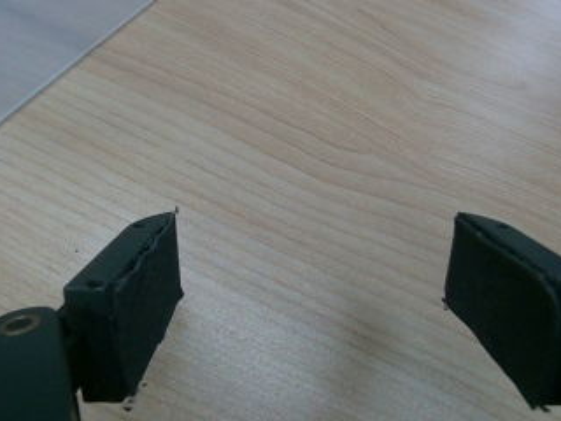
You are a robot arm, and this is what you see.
### How far away from the viewer does the point at (505, 386) sit?
0.126 metres.

### Camera-to-point at (128, 37) range?
0.170 metres.

### Compute the depth of the point at (312, 34) in camera coordinates.
0.193 metres.

### Work out how far the point at (340, 90) is from the camera's viewpoint.
0.177 metres.

### What's the depth of the point at (437, 248) in this frame?
0.146 metres.

### Tell me the distance between the camera and the point at (88, 65).
0.158 metres.

### Depth reading at the point at (328, 397)?
0.115 metres.

